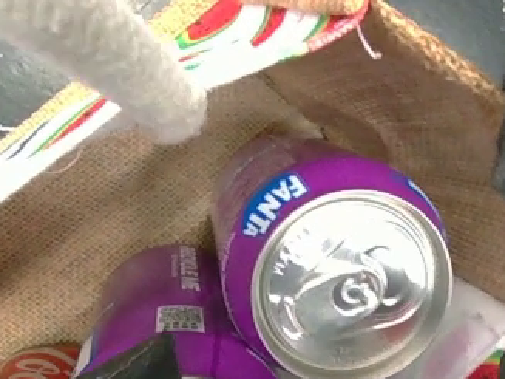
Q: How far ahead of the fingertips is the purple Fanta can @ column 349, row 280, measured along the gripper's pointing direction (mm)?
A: 16
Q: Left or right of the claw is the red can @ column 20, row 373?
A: left
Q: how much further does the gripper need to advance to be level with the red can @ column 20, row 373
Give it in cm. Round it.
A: 3
